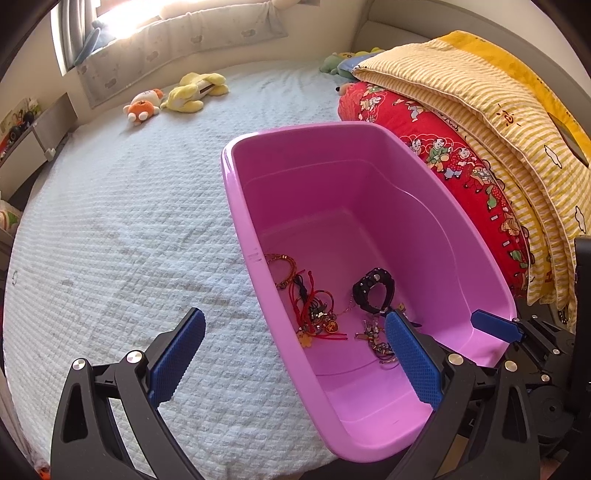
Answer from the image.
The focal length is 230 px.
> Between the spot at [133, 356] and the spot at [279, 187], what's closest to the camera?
the spot at [133, 356]
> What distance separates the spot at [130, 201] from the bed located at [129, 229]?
~0.090 meters
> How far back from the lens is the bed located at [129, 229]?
~0.393 meters
